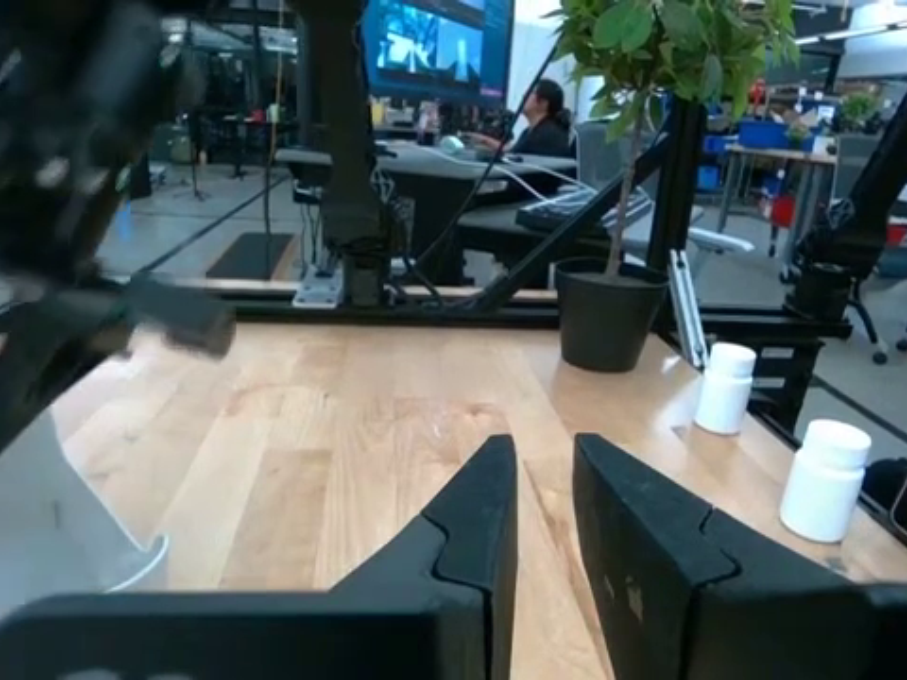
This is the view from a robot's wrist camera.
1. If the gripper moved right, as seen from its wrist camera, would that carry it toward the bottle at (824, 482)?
Yes
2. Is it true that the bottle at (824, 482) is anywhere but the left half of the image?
Yes
